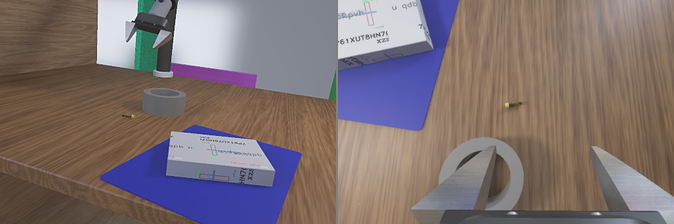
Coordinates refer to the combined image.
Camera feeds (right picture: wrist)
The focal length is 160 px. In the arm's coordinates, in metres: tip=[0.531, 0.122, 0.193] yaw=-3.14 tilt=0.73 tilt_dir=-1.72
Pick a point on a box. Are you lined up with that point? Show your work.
Box: pixel (376, 31)
Going straight down, the gripper lands at: (523, 145)
Gap right in the image ≈ -0.238 m
Gap up in the image ≈ 0.176 m
Image right, in the arm's axes = (cos(yaw), sin(yaw)) = (cos(-3.14), sin(-3.14)) = (-1.000, -0.002)
Image up, in the arm's axes = (-sin(yaw), cos(yaw)) = (0.002, -1.000)
Move = gap right × image right + gap up × image up = -0.238 × (-1.000, -0.002) + 0.176 × (0.002, -1.000) = (0.238, -0.176) m
Target = tip + move = (0.531, 0.122) + (0.238, -0.176) = (0.769, -0.054) m
Distance to move = √(0.238² + (-0.176)²) = 0.296 m
Lined up (within 0.02 m)? 0.296 ≥ 0.02, so no
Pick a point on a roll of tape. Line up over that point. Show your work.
Roll of tape: pixel (502, 150)
Going straight down, the gripper lands at: (523, 145)
Gap right in the image ≈ -0.033 m
Gap up in the image ≈ -0.006 m
Image right, in the arm's axes = (cos(yaw), sin(yaw)) = (cos(-3.14), sin(-3.14)) = (-1.000, -0.002)
Image up, in the arm's axes = (-sin(yaw), cos(yaw)) = (0.002, -1.000)
Move = gap right × image right + gap up × image up = -0.033 × (-1.000, -0.002) + (-0.006) × (0.002, -1.000) = (0.033, 0.006) m
Target = tip + move = (0.531, 0.122) + (0.033, 0.006) = (0.564, 0.128) m
Distance to move = √(0.033² + 0.006²) = 0.034 m
Lined up before the move (within 0.02 m)? 0.034 ≥ 0.02, so no
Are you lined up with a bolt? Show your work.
Bolt: pixel (513, 104)
Going straight down, the gripper lands at: (523, 145)
Gap right in the image ≈ -0.019 m
Gap up in the image ≈ 0.072 m
Image right, in the arm's axes = (cos(yaw), sin(yaw)) = (cos(-3.14), sin(-3.14)) = (-1.000, -0.002)
Image up, in the arm's axes = (-sin(yaw), cos(yaw)) = (0.002, -1.000)
Move = gap right × image right + gap up × image up = -0.019 × (-1.000, -0.002) + 0.072 × (0.002, -1.000) = (0.019, -0.072) m
Target = tip + move = (0.531, 0.122) + (0.019, -0.072) = (0.550, 0.050) m
Distance to move = √(0.019² + (-0.072)²) = 0.074 m
Lined up (within 0.02 m)? 0.074 ≥ 0.02, so no
